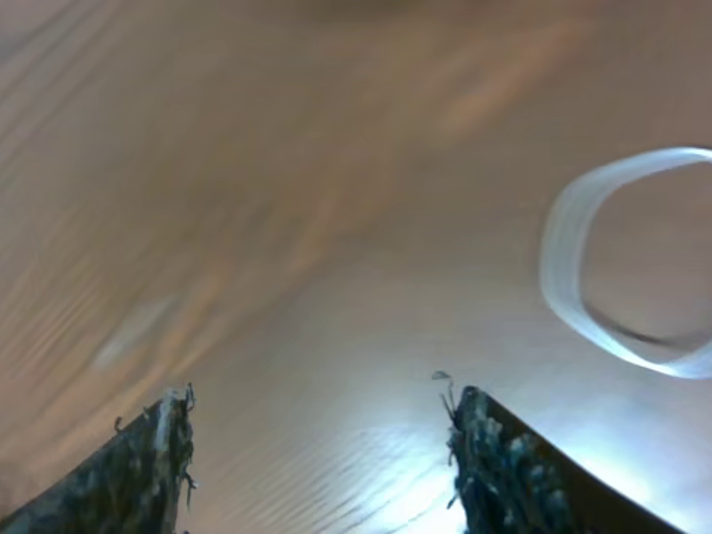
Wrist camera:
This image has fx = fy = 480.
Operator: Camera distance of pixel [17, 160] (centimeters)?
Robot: 32.7 centimeters
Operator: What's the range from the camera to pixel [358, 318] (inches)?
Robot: 11.6 inches
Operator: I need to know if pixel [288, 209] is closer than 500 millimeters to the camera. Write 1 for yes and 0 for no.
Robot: 1
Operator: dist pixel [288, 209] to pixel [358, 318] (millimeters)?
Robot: 79 millimeters
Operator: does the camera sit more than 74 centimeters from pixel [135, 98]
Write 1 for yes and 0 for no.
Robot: 0
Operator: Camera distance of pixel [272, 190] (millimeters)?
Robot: 294 millimeters
